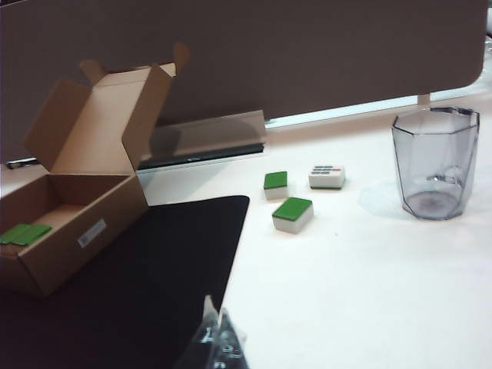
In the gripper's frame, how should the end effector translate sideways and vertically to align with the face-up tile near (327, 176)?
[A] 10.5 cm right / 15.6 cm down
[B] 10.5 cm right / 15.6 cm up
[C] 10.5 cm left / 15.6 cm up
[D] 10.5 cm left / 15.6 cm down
A
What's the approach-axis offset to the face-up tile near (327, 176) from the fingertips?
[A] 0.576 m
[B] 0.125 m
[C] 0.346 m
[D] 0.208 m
C
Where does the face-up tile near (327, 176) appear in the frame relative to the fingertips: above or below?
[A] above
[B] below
A
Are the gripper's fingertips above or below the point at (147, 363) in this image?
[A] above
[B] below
A
